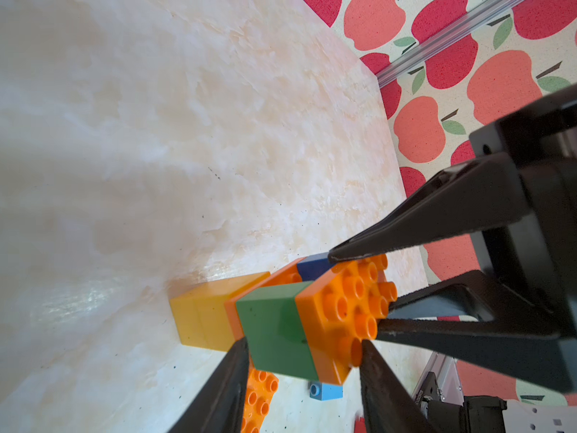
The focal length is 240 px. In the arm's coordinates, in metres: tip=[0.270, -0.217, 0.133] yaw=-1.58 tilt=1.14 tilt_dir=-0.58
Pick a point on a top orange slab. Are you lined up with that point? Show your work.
Top orange slab: at (287, 275)
Spot straight below the gripper: (292, 348)
Error right in the picture ≈ 0.020 m (as if seen from straight overhead; perspective puts the point's pixel left of the landing spot)
Error up in the picture ≈ 0.032 m
Picture right, in the arm's axes = (cos(yaw), sin(yaw)) = (cos(-1.58), sin(-1.58)) = (-0.009, -1.000)
Picture up, in the arm's axes = (-sin(yaw), cos(yaw)) = (1.000, -0.009)
Move = error right × picture right + error up × picture up = 0.020 × (-0.009, -1.000) + 0.032 × (1.000, -0.009) = (0.032, -0.020) m
New position = tip + move = (0.270, -0.217) + (0.032, -0.020) = (0.302, -0.237) m
Distance to move = √(0.032² + (-0.020)²) = 0.038 m
Lined up (within 0.02 m)? 0.038 ≥ 0.02, so no
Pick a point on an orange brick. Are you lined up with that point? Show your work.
Orange brick: at (342, 304)
Spot straight below the gripper: (292, 348)
Error right in the picture ≈ 0.004 m
Error up in the picture ≈ 0.015 m
Picture right, in the arm's axes = (cos(yaw), sin(yaw)) = (cos(-1.58), sin(-1.58)) = (-0.009, -1.000)
Picture up, in the arm's axes = (-sin(yaw), cos(yaw)) = (1.000, -0.009)
Move = error right × picture right + error up × picture up = 0.004 × (-0.009, -1.000) + 0.015 × (1.000, -0.009) = (0.015, -0.004) m
New position = tip + move = (0.270, -0.217) + (0.015, -0.004) = (0.285, -0.221) m
Distance to move = √(0.015² + (-0.004)²) = 0.016 m
Lined up (within 0.02 m)? 0.016 < 0.02, so yes
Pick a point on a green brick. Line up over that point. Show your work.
Green brick: at (268, 311)
Spot straight below the gripper: (292, 348)
Error right in the picture ≈ -0.009 m
Error up in the picture ≈ 0.013 m
Picture right, in the arm's axes = (cos(yaw), sin(yaw)) = (cos(-1.58), sin(-1.58)) = (-0.009, -1.000)
Picture up, in the arm's axes = (-sin(yaw), cos(yaw)) = (1.000, -0.009)
Move = error right × picture right + error up × picture up = -0.009 × (-0.009, -1.000) + 0.013 × (1.000, -0.009) = (0.013, 0.009) m
New position = tip + move = (0.270, -0.217) + (0.013, 0.009) = (0.283, -0.208) m
Distance to move = √(0.013² + 0.009²) = 0.016 m
Lined up before moving (within 0.02 m)? 0.016 < 0.02, so yes
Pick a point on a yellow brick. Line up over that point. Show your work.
Yellow brick: at (198, 310)
Spot straight below the gripper: (292, 348)
Error right in the picture ≈ -0.002 m
Error up in the picture ≈ 0.016 m
Picture right, in the arm's axes = (cos(yaw), sin(yaw)) = (cos(-1.58), sin(-1.58)) = (-0.009, -1.000)
Picture up, in the arm's axes = (-sin(yaw), cos(yaw)) = (1.000, -0.009)
Move = error right × picture right + error up × picture up = -0.002 × (-0.009, -1.000) + 0.016 × (1.000, -0.009) = (0.016, 0.002) m
New position = tip + move = (0.270, -0.217) + (0.016, 0.002) = (0.286, -0.215) m
Distance to move = √(0.016² + 0.002²) = 0.016 m
Lined up before moving (within 0.02 m)? 0.016 < 0.02, so yes
